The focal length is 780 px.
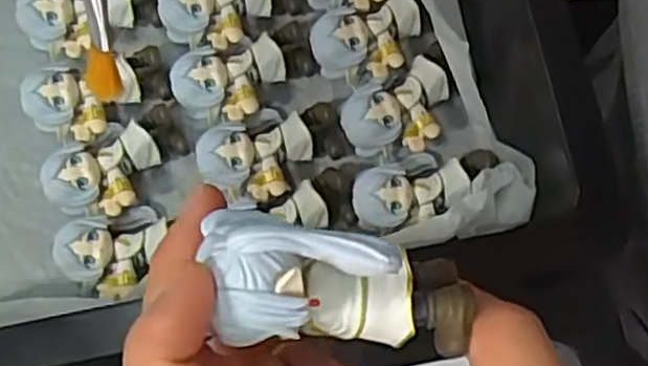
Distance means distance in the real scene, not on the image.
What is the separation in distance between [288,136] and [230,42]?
0.052 metres

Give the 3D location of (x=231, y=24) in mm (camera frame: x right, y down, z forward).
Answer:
(-41, -71, 348)

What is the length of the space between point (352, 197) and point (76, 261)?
11.9 centimetres

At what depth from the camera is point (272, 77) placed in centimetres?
35.2

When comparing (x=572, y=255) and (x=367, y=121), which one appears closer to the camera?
(x=572, y=255)

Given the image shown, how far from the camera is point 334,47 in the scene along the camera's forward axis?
34.5 centimetres

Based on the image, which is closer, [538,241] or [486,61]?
[538,241]

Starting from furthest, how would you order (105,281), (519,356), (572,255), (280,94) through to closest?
(280,94)
(105,281)
(572,255)
(519,356)

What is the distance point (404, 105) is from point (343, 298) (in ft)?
0.592

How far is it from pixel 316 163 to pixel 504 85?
0.091 m

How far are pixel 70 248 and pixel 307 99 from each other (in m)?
0.125

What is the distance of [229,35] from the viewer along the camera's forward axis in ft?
1.141

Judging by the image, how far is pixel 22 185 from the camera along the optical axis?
0.356 meters

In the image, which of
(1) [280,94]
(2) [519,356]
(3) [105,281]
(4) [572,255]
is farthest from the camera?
(1) [280,94]

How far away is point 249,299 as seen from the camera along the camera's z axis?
6.39 inches

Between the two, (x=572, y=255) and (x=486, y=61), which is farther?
(x=486, y=61)

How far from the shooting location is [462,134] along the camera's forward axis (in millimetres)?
364

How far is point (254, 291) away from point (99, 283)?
188 mm

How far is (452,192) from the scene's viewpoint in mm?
338

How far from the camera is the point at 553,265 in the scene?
26.6 centimetres

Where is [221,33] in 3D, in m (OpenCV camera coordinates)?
(-0.046, -0.067, 0.348)

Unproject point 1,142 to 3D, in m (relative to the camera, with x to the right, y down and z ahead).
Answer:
(-0.149, -0.019, 0.359)

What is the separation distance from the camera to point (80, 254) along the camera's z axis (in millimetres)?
326
